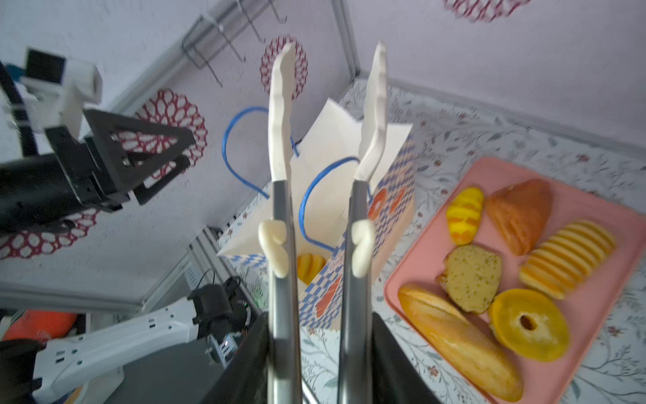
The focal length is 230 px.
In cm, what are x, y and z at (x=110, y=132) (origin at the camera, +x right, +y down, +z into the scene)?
(-18.0, -5.1, 19.3)

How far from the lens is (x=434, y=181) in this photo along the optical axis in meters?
0.534

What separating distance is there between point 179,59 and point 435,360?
73.3cm

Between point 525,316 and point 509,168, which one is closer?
point 525,316

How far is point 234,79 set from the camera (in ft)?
1.907

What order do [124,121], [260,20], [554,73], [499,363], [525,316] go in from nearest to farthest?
[124,121]
[499,363]
[525,316]
[554,73]
[260,20]

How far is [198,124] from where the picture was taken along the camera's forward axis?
0.579 meters

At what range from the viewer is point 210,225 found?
73.8cm

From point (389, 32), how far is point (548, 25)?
352 mm

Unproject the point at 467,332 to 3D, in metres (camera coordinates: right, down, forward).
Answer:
(0.230, 0.199, 0.353)

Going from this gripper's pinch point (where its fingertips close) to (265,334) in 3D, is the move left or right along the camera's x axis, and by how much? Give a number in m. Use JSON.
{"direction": "left", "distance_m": 0.019}

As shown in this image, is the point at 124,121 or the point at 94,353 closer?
the point at 124,121

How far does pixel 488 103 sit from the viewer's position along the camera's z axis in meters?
0.574

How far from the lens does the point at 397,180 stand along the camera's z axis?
1.051ft

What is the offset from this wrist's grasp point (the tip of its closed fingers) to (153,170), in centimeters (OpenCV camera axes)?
(-15.3, -7.3, 11.4)

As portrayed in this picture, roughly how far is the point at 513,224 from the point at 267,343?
491mm

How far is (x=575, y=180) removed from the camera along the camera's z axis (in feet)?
1.427

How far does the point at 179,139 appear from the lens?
0.228 meters

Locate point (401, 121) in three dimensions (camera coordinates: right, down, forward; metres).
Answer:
(0.230, -0.200, 0.644)

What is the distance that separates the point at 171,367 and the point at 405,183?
0.691 meters

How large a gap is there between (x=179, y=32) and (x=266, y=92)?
23.4cm

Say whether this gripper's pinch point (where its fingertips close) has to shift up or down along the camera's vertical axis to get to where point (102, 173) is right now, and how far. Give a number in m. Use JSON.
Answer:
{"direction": "up", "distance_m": 0.069}

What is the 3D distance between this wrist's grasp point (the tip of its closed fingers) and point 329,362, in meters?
0.437

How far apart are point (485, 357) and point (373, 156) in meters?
0.401

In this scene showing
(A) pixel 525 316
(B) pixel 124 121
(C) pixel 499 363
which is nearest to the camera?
(B) pixel 124 121

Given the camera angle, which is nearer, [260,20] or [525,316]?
[525,316]

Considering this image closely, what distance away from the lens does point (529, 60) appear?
0.466 m
